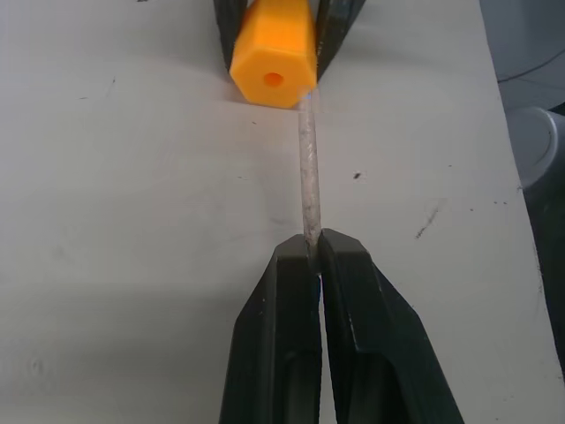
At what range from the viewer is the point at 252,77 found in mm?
118

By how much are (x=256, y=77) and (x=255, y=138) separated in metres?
0.021

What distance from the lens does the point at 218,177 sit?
12.2cm

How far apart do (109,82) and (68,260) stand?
68mm

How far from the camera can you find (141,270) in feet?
0.352

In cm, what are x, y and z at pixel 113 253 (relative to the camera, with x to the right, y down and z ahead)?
(-5.3, 1.3, 10.9)

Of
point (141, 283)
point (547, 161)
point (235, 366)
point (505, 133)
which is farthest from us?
point (547, 161)

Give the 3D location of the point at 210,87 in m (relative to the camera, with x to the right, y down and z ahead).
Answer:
(-0.028, -0.047, 0.134)

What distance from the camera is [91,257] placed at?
0.108 metres

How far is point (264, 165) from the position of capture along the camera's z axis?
12.5 cm

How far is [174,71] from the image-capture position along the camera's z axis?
0.442 ft

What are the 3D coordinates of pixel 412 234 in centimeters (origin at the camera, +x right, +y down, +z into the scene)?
(4.7, 0.8, 12.5)

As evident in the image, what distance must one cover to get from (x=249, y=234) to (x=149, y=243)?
3.2 centimetres

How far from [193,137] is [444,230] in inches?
3.86

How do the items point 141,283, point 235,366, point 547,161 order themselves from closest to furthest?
point 235,366 → point 141,283 → point 547,161

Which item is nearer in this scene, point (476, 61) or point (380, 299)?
point (380, 299)

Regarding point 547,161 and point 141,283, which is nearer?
point 141,283

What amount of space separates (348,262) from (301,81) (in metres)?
0.071

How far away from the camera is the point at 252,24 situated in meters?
0.113

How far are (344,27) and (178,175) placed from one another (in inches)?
3.01

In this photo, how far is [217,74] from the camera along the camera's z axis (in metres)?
0.136

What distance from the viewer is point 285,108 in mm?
133
